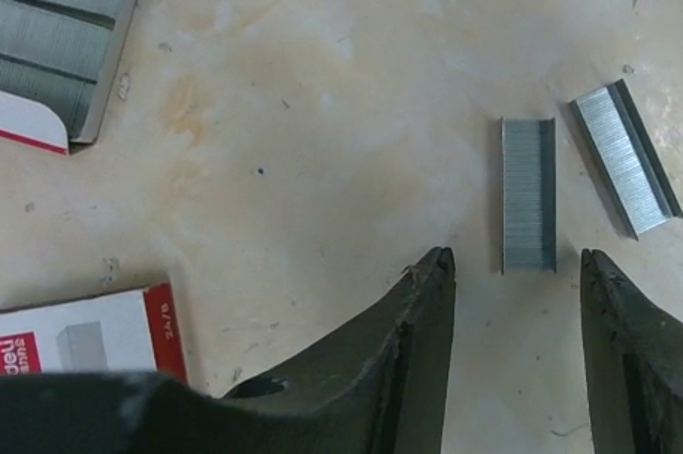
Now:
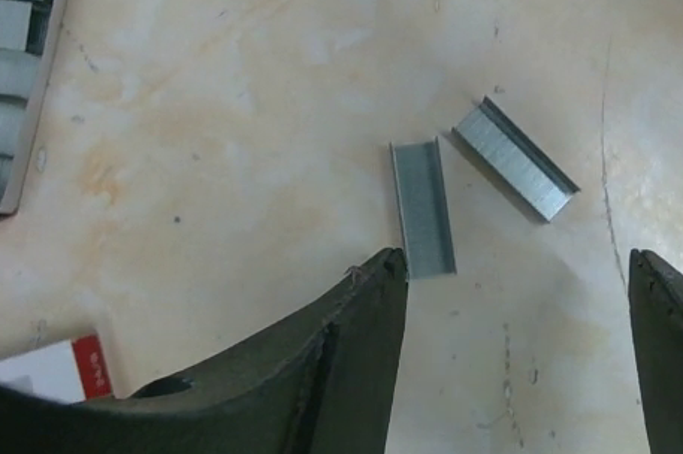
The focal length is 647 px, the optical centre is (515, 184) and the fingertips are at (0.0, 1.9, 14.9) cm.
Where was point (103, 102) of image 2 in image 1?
[194, 30]
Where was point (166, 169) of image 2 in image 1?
[254, 114]
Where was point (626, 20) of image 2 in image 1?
out of view
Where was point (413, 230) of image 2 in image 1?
[513, 217]
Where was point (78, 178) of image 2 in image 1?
[161, 112]
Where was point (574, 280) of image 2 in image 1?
[681, 293]
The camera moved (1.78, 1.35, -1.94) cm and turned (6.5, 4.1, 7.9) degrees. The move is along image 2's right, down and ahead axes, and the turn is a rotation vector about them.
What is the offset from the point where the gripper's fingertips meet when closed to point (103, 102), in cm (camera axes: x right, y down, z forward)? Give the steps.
In image 1: (194, 30)
Lens distortion: small
Without the rotation = (194, 30) rotated by (-6.5, -4.1, -7.9) degrees = (126, 151)
Shift in y = 151 - 102 = 49 px
Pixels from centre = 151 - 184 = -33 px
Depth = (focal length * move down - pixels from centre * move ahead) / shift = (647 * 1.35 - (-33) * (-1.94)) / 49 = (873.45 - 64.02) / 49 = 809.43 / 49 = 16.5 cm
Right of the camera = (x - centre x) * depth / focal length = (103 - 515) * 16.5 / 647 = -10.5 cm
Down from the camera = (y - centre y) * depth / focal length = (102 - 184) * 16.5 / 647 = -2.1 cm
From the fingertips = (right, down, depth) - fingertips = (-10.5, -2.1, 16.5) - (0.0, 1.9, 14.9) = (-10.5, -4.0, 1.6) cm
Would the fingertips close on that exact spot? no
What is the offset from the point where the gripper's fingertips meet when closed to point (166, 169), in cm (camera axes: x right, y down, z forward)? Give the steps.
In image 1: (254, 114)
Lens distortion: small
Without the rotation = (254, 114) rotated by (-6.5, -4.1, -7.9) degrees = (197, 227)
Shift in y = 227 - 169 = 58 px
Pixels from centre = 227 - 184 = 43 px
Depth = (focal length * move down - pixels from centre * move ahead) / shift = (647 * 1.35 - 43 * (-1.94)) / 58 = (873.45 - (-83.42)) / 58 = 956.87 / 58 = 16.5 cm
Right of the camera = (x - centre x) * depth / focal length = (166 - 515) * 16.5 / 647 = -8.9 cm
Down from the camera = (y - centre y) * depth / focal length = (169 - 184) * 16.5 / 647 = -0.4 cm
From the fingertips = (right, down, depth) - fingertips = (-8.9, -0.4, 16.5) - (0.0, 1.9, 14.9) = (-8.9, -2.3, 1.6) cm
Would the fingertips close on that exact spot? no
